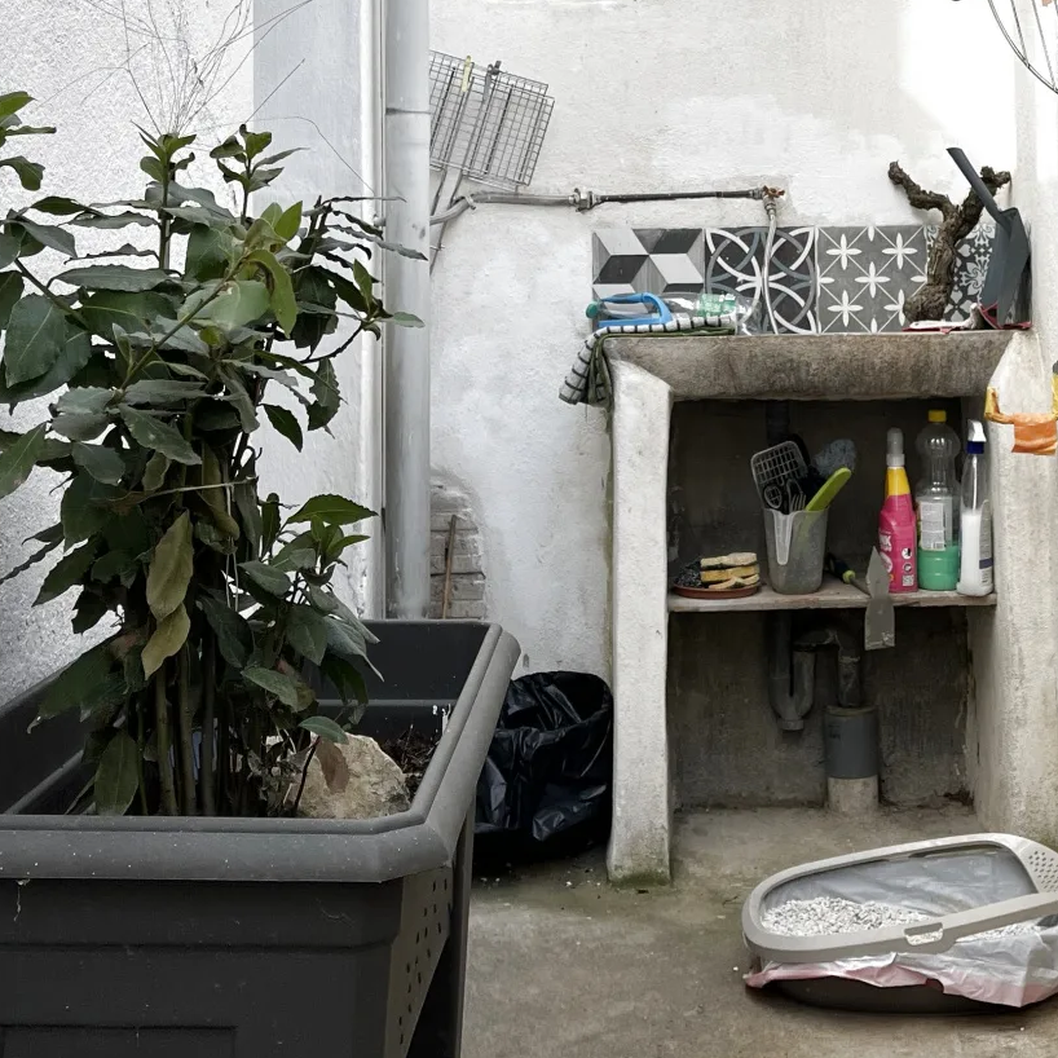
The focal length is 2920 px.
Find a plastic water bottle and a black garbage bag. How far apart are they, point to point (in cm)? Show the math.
Plastic water bottle: pixel (975, 514), depth ≈ 487.7 cm
Black garbage bag: pixel (546, 771), depth ≈ 477.1 cm
Gap in the image plane ≈ 81.7 cm
Depth gap = 487.7 − 477.1 = 10.6 cm
Distance = √(gap in the image plane² + depth gap²) = √(81.7² + 10.6²) = 82.4 cm
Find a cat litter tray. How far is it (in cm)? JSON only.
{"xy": [930, 928], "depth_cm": 416.1}
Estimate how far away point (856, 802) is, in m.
5.048
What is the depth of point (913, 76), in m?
5.250
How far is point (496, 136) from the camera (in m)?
5.198
